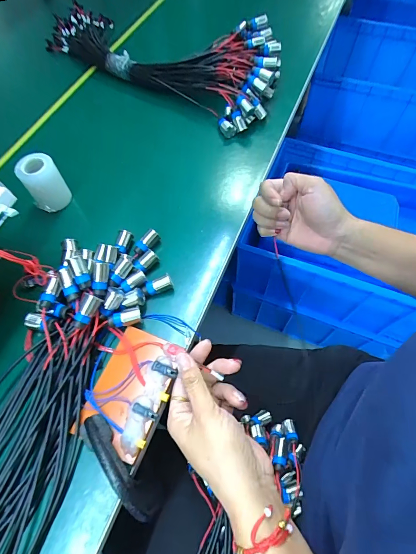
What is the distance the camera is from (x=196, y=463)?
0.905 feet

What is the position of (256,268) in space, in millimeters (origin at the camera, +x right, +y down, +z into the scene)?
(121, -22, 810)

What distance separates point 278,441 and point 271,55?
1.899 ft

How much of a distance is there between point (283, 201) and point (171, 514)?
403 mm

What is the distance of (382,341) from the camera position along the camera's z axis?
877 mm

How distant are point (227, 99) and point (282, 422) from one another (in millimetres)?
490

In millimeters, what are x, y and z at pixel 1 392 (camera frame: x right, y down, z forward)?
(-226, 127, 354)

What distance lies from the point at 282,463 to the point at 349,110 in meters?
1.144

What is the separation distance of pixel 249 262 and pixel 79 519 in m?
0.603

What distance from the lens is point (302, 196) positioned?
0.383 meters

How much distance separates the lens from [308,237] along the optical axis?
399 millimetres

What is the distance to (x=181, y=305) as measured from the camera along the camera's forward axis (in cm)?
38.1

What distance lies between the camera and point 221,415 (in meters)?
0.286

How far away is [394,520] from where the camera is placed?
18.7 centimetres

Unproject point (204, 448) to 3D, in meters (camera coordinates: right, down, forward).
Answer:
(-0.003, 0.144, 0.273)

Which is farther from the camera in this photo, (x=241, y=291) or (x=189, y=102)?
(x=241, y=291)

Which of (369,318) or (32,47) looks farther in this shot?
(369,318)

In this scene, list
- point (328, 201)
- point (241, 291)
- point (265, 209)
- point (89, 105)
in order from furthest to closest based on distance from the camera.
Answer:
point (241, 291), point (89, 105), point (265, 209), point (328, 201)

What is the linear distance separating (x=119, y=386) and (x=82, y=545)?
0.131 metres

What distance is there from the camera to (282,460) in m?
0.389

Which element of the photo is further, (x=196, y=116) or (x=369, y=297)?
(x=369, y=297)

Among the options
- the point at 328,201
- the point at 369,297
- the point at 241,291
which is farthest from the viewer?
the point at 241,291

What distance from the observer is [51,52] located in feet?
2.109
